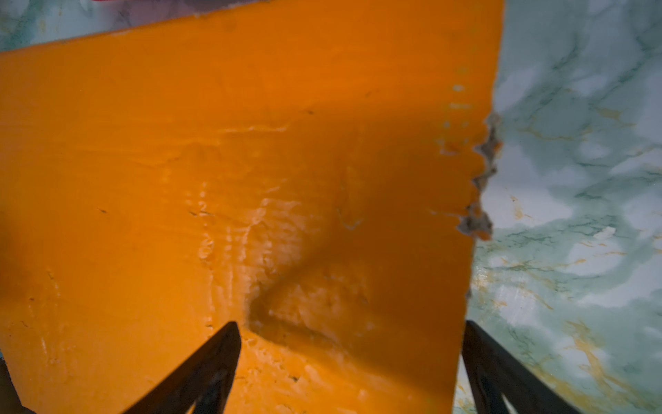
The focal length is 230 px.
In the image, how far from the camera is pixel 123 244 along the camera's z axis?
0.388ft

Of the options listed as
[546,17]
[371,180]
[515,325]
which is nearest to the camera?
[371,180]

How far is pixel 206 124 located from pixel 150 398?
0.271 ft

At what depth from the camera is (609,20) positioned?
0.129 metres

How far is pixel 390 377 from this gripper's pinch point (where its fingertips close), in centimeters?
2.2

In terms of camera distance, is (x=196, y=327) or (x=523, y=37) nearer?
(x=196, y=327)

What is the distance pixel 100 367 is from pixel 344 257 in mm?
179

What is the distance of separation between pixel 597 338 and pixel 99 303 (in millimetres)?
322

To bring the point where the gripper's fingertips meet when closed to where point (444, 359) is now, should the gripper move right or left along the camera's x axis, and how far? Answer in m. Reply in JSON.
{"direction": "right", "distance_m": 0.035}

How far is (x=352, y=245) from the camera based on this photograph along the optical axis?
0.084 metres

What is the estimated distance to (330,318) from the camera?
0.091 meters

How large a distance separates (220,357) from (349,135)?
0.305ft

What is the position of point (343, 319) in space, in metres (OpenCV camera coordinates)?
(0.000, 0.042, 0.089)

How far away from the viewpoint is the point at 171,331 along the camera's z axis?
11.7cm

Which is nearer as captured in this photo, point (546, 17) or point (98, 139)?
point (98, 139)

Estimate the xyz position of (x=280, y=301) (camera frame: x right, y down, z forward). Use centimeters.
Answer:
(-2.6, 3.8, 9.7)

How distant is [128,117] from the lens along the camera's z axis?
0.101m

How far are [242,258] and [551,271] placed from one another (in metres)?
0.199

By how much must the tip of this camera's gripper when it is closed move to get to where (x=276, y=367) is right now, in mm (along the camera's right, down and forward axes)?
(-30, 17, 6)

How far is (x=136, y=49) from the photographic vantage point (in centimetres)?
9.4

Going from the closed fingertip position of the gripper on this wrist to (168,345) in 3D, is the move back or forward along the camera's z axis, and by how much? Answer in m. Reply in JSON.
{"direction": "forward", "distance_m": 0.024}

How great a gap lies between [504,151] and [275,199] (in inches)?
6.00

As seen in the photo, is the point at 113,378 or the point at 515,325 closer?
the point at 113,378

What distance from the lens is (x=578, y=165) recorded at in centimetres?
14.5

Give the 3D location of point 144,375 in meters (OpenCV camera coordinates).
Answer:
(-0.111, 0.090, 0.129)

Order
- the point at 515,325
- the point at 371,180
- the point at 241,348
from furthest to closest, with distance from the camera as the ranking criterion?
the point at 515,325 → the point at 241,348 → the point at 371,180

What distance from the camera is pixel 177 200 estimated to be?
102 millimetres
